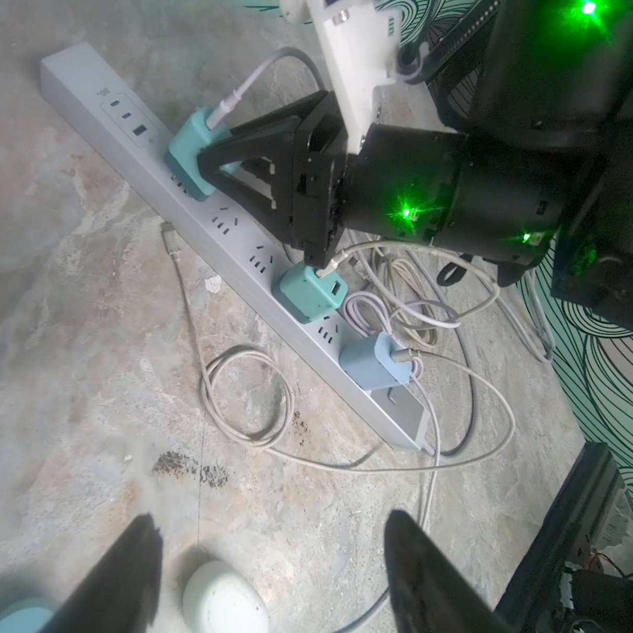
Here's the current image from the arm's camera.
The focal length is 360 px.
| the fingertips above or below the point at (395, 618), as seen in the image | Above |
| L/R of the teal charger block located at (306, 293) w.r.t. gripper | Right |
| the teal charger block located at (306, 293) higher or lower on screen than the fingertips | Higher |
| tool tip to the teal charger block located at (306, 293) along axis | 19 centimetres |
